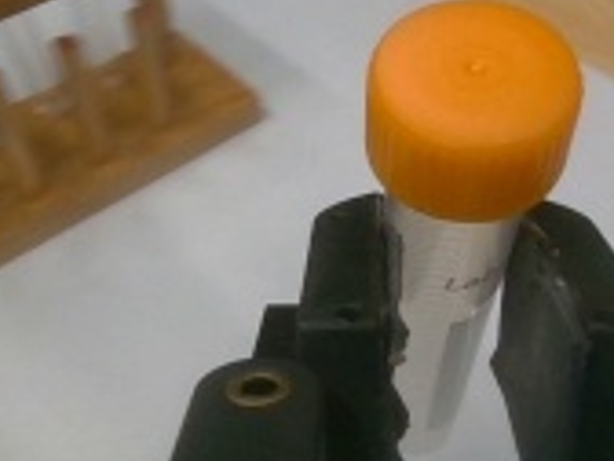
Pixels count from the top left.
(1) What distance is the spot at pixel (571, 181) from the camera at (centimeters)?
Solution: 33.3 cm
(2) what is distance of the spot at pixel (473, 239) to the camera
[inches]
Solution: 3.0 in
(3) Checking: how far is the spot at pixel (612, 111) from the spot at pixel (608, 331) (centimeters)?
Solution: 32.0 cm
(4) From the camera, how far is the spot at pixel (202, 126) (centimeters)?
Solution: 34.4 cm
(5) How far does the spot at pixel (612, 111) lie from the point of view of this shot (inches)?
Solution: 14.2 in
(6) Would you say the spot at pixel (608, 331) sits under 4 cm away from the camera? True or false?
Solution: false
